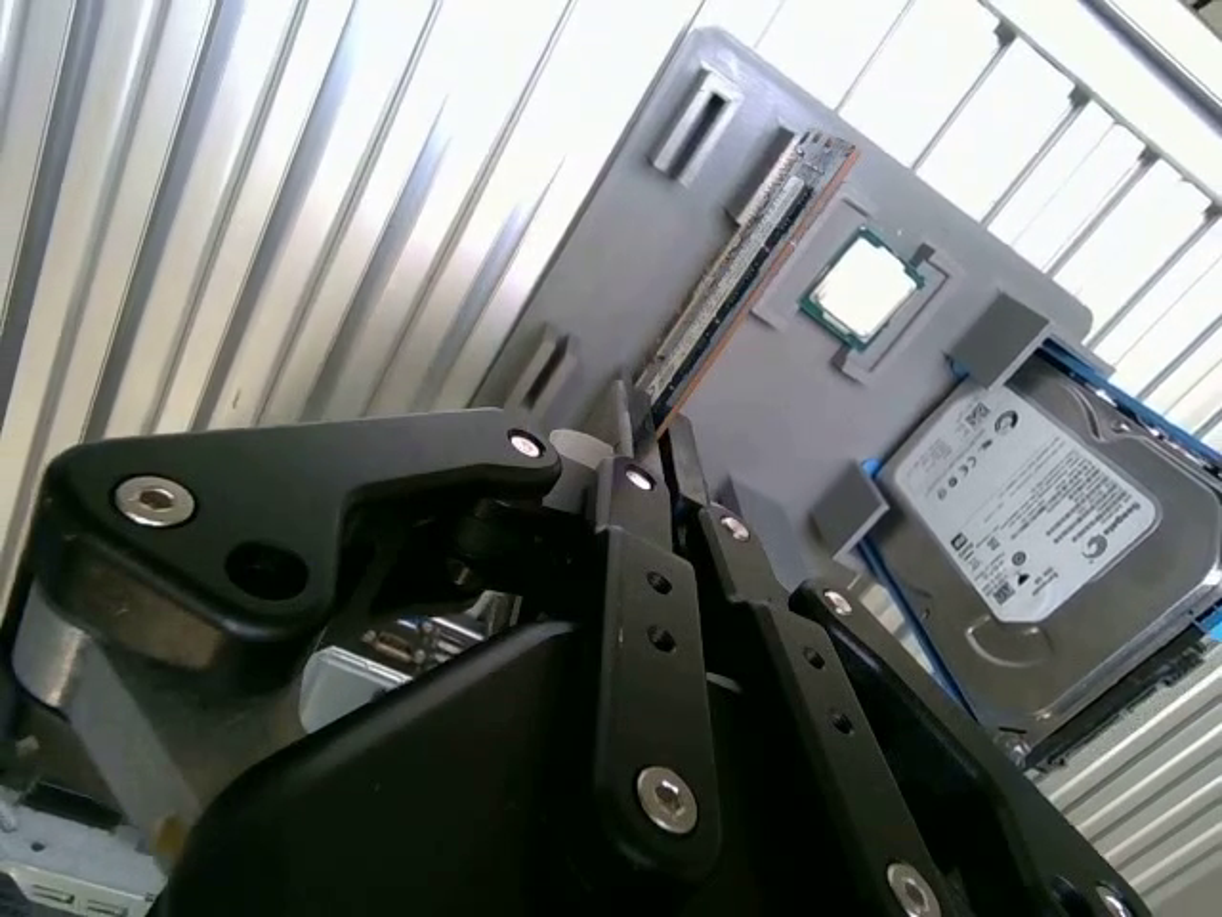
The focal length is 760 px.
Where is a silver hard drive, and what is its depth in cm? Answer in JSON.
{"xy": [1051, 539], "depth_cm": 24.8}
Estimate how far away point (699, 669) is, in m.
0.081
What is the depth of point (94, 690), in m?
0.065
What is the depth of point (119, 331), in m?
0.313
